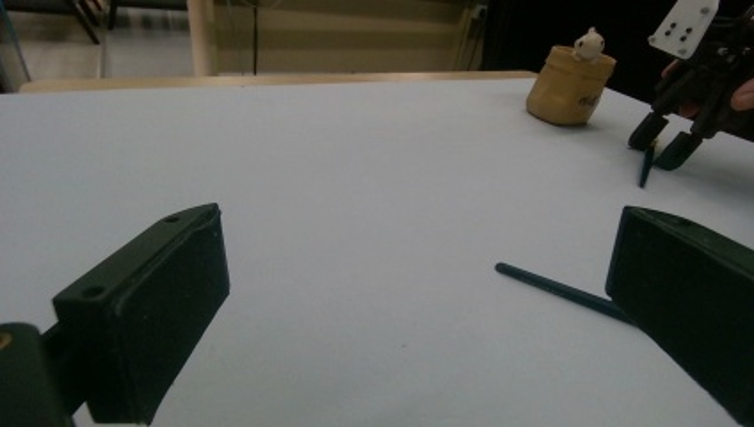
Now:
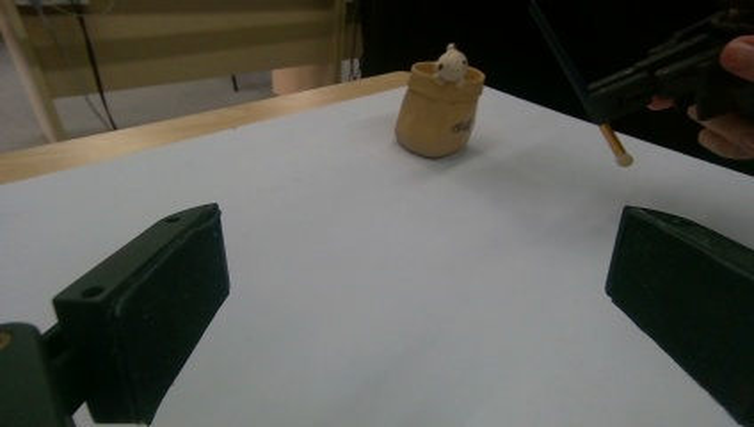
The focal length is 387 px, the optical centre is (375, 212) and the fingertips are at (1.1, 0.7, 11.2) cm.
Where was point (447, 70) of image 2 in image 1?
[585, 48]
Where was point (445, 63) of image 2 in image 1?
[585, 41]
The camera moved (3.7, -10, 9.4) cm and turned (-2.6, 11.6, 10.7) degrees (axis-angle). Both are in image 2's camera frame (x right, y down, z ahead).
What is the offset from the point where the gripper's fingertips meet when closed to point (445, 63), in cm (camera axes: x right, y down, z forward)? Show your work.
Match in image 1: (585, 41)
Lens distortion: small
With the camera's turn undone = (585, 41) rotated by (2.6, -11.6, -10.7) degrees = (462, 6)
Disparity in y = 6 - 63 = -57 px
Pixels from centre = 6 - 212 = -206 px
Depth = (focal length * move down - pixels from centre * move ahead) / disparity = (387 * (-10) - (-206) * 9.4) / (-57) = (-3870 - (-1936.4)) / (-57) = -1933.6 / (-57) = 33.9 cm
Right of the camera ~ 6.2 cm
Down from the camera ~ -13.2 cm
Offset = (right, down, depth) - fingertips = (6.2, -13.2, 33.9) - (1.1, 0.7, 11.2) = (5.1, -13.9, 22.7) cm
Would the fingertips close on that exact spot? no
